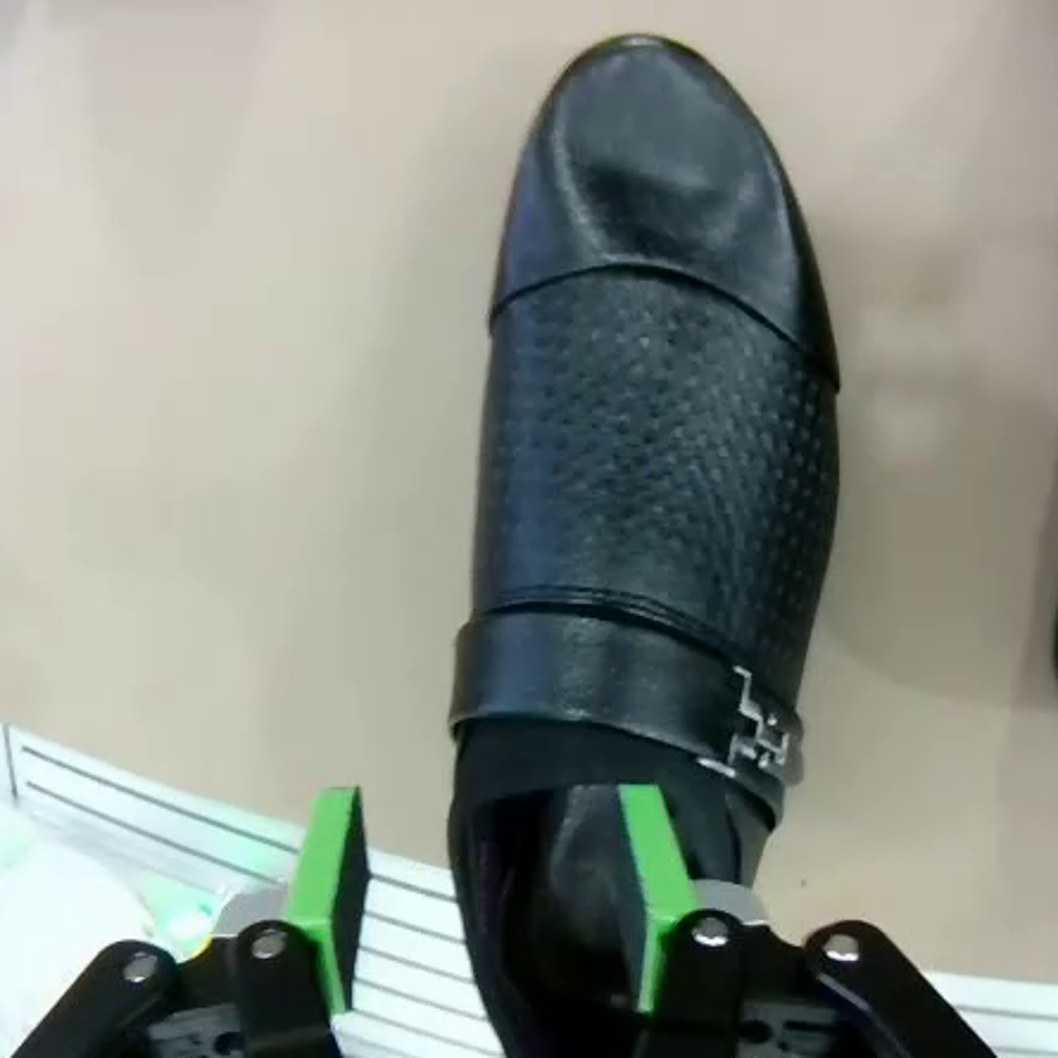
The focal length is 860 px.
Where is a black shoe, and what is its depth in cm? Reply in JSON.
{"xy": [659, 417], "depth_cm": 17.4}
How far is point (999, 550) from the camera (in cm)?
21.2
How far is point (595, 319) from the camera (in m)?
0.18
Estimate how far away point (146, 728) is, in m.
0.32
